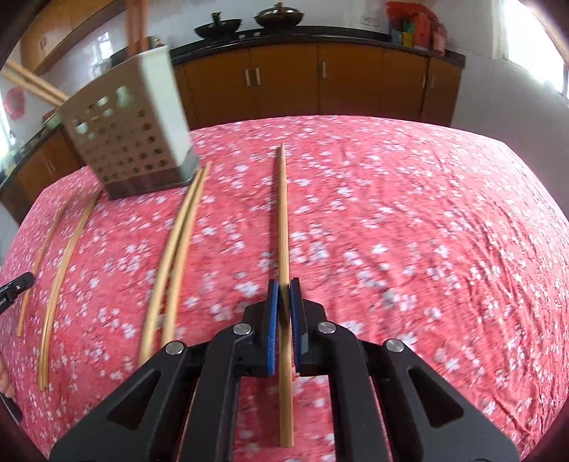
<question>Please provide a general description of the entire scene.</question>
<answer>The photograph shows a kitchen in which several slender wooden sticks lie on a red and white speckled surface, near a beige perforated container. Dark gripper jaws are positioned around one of the sticks in the foreground. Wooden cabinets with a dark countertop, holding pans and other items, are visible in the background.</answer>
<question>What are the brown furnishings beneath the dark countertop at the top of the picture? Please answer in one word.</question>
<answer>Cabinets</answer>
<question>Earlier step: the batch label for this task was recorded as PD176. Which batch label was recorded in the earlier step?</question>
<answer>The recorded batch label was PD176.</answer>
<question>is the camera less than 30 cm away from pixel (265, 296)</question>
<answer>yes</answer>
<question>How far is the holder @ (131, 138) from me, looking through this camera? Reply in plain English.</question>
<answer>It's 15.4 cm away.</answer>
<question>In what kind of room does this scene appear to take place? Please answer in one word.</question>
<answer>Kitchen</answer>
